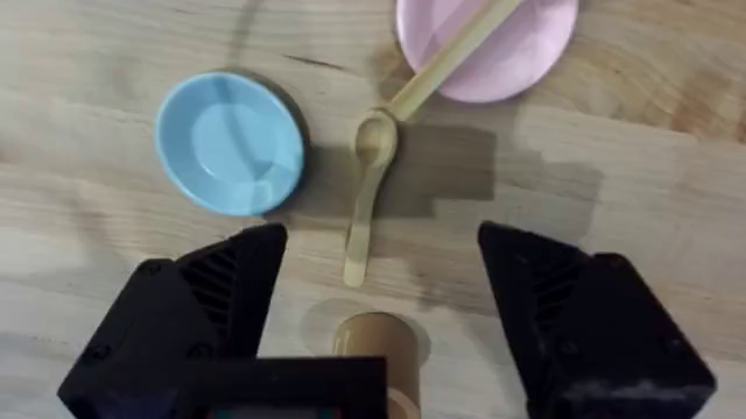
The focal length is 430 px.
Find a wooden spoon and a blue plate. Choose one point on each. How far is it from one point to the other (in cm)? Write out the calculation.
Wooden spoon: pixel (377, 140), depth ≈ 22.8 cm
Blue plate: pixel (229, 139), depth ≈ 23.0 cm
Difference in the image plane ≈ 8.0 cm
Depth difference = 23.0 - 22.8 = 0.2 cm
Distance = √(difference in the image plane² + depth difference²) = √(8.0² + 0.2²) = 8.0 cm
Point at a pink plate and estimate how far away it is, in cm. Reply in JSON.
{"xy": [516, 56], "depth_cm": 19.9}
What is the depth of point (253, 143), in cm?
22.9
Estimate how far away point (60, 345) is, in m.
0.31
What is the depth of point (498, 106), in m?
0.22
